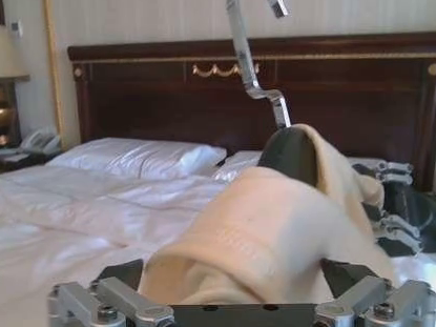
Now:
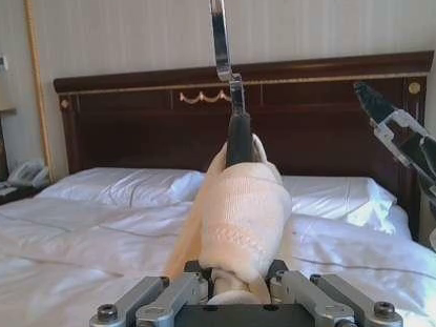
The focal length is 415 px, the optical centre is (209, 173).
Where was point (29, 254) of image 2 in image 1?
[37, 221]
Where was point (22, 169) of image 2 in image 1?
[35, 136]
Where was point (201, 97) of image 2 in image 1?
[214, 70]
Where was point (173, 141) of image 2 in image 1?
[185, 114]
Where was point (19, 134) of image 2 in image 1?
[32, 101]
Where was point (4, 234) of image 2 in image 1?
[13, 200]
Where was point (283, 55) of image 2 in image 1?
[300, 29]
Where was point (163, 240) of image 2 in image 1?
[168, 213]
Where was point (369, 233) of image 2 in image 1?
hidden
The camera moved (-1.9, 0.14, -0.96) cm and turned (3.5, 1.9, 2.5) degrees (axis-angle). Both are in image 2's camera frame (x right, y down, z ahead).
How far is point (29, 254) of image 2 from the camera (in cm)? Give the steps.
In image 1: (37, 221)
Lens distortion: small
Without the rotation = (37, 221) rotated by (-3.5, -1.9, -2.5) degrees = (22, 256)
Shift in x = 22 - 29 = -7 px, too small to triangulate
Depth by eye ≈ 131.8 cm
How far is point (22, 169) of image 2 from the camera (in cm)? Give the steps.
In image 1: (35, 136)
Lens distortion: small
Without the rotation = (35, 136) rotated by (-3.5, -1.9, -2.5) degrees = (18, 169)
Shift in x = 18 - 22 = -4 px, too small to triangulate
Depth by eye ≈ 243.6 cm
